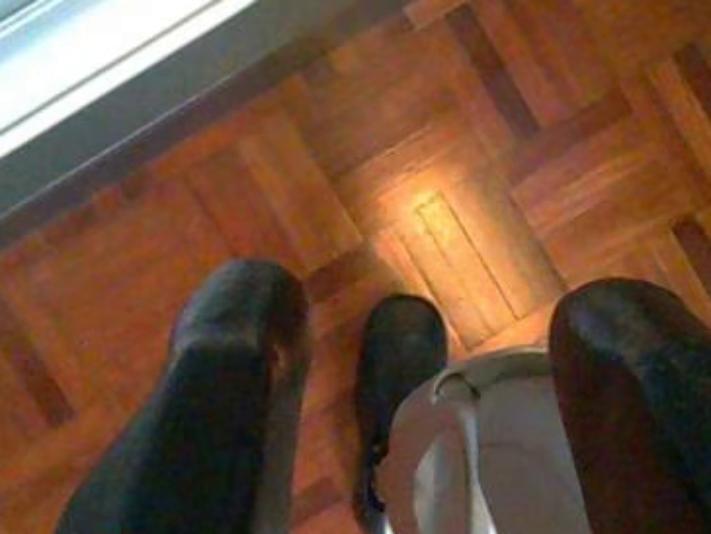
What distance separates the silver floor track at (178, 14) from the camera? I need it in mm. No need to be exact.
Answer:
545 millimeters
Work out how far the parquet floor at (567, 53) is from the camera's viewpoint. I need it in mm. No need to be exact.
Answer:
658 millimeters
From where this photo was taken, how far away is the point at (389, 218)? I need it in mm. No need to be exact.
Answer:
658 millimeters
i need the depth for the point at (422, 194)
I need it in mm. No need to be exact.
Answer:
658 millimeters
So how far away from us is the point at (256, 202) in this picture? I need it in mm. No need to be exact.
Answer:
656 millimeters
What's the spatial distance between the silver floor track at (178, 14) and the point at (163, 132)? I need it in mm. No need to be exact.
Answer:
105 millimeters
